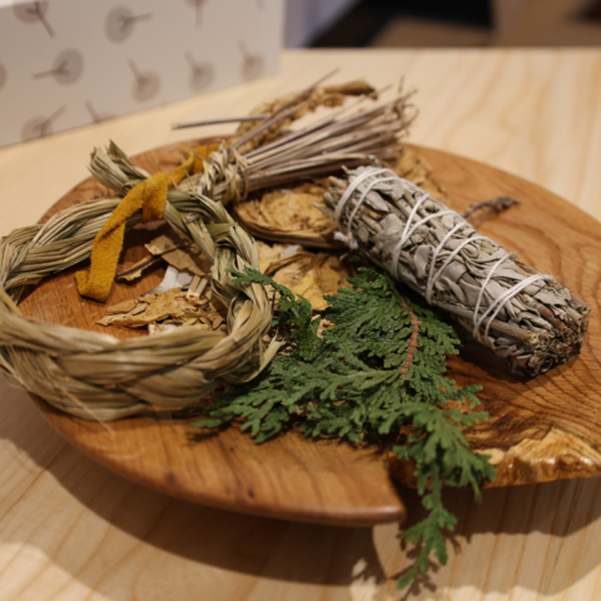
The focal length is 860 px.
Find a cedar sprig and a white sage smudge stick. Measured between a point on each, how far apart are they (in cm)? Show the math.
Cedar sprig: pixel (369, 392), depth ≈ 31.6 cm
White sage smudge stick: pixel (458, 269), depth ≈ 33.4 cm
Gap in the image plane ≈ 5.8 cm
Depth gap = 33.4 − 31.6 = 1.8 cm
Distance = √(gap in the image plane² + depth gap²) = √(5.8² + 1.8²) = 6.1 cm
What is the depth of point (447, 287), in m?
0.338
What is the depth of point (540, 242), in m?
0.393
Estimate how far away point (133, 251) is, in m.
0.377
